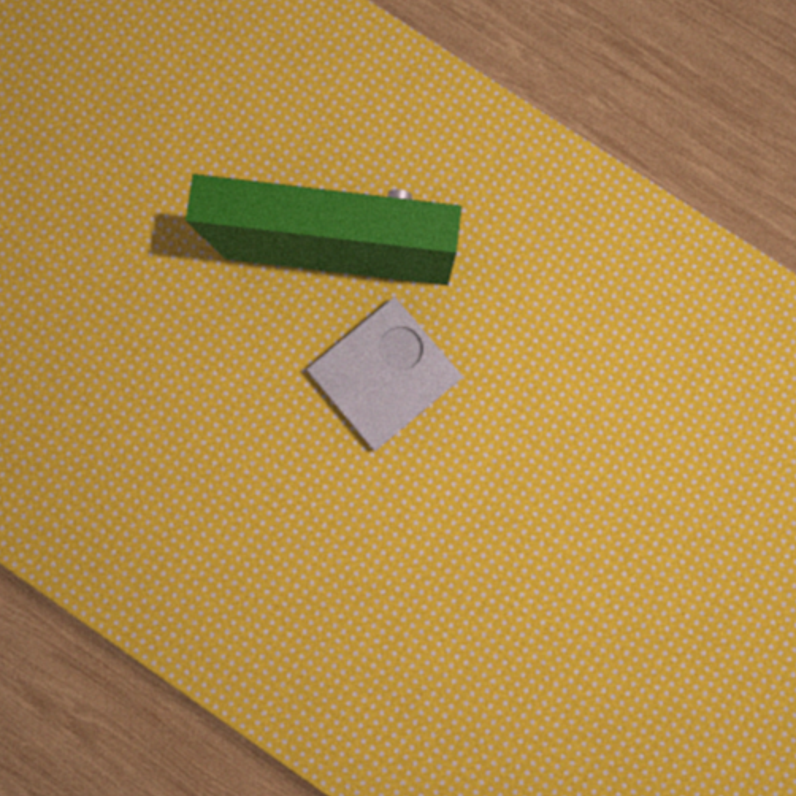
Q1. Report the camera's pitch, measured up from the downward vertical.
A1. 4°

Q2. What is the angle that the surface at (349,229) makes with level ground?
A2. 0°

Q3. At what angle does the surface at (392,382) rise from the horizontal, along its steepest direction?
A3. 0°

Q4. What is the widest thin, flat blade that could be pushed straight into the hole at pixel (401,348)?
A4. 1.6 inches

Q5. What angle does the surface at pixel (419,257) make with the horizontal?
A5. 90°

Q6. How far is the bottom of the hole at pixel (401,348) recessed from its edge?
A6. 0.2 inches

